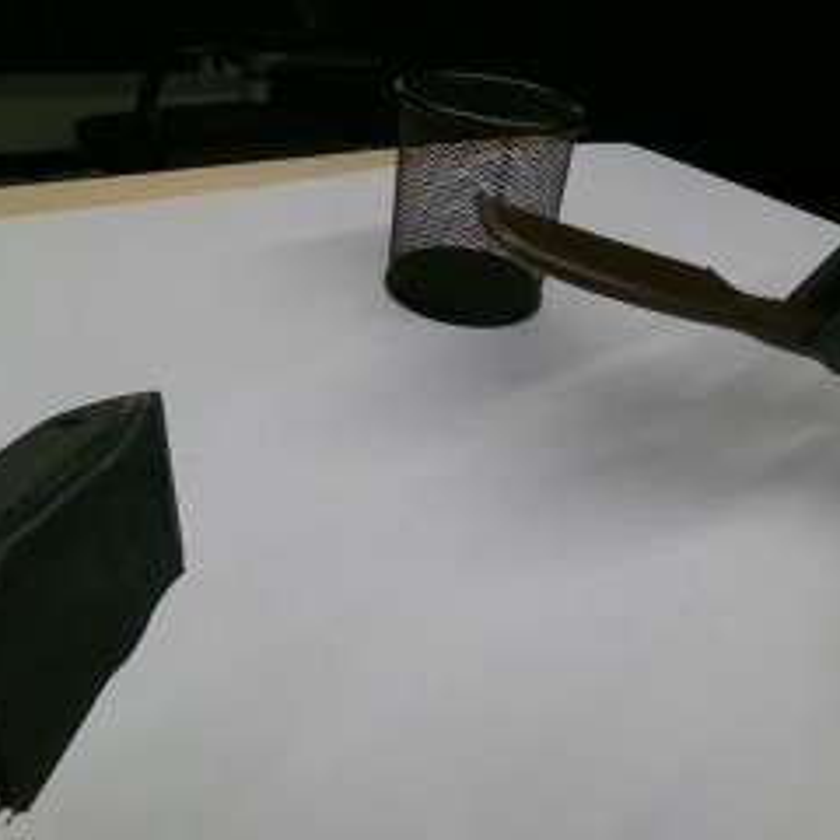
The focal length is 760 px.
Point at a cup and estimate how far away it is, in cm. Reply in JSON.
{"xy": [488, 127], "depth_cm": 31.6}
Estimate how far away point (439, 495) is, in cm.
26.8
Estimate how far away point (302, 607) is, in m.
0.217
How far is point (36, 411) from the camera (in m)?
0.268
